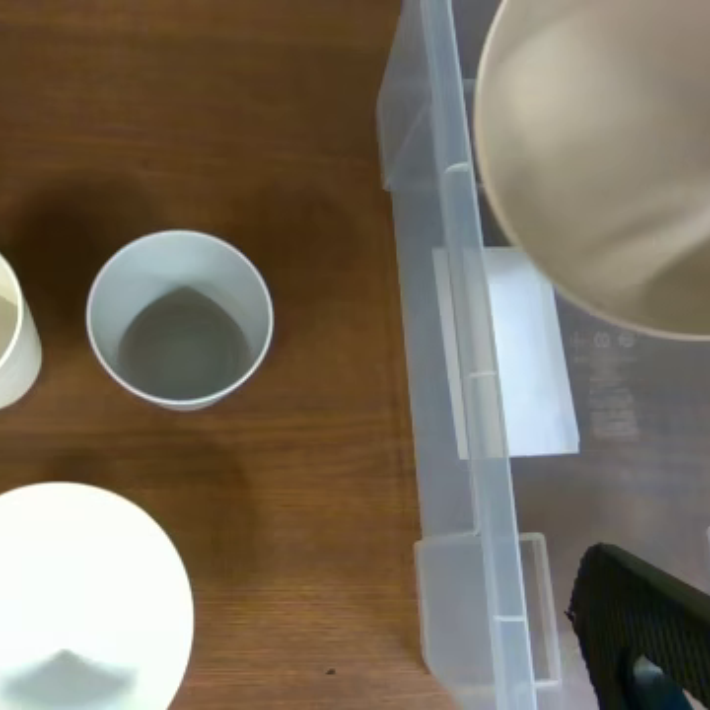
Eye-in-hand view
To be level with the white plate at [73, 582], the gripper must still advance 0.159 m.
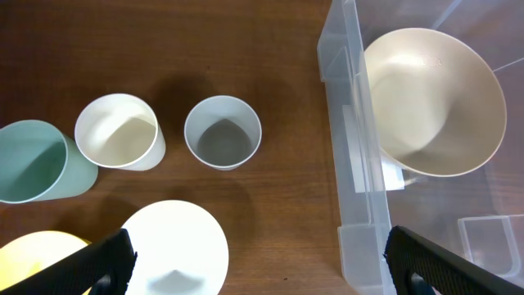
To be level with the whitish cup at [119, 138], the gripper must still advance 0.222 m.
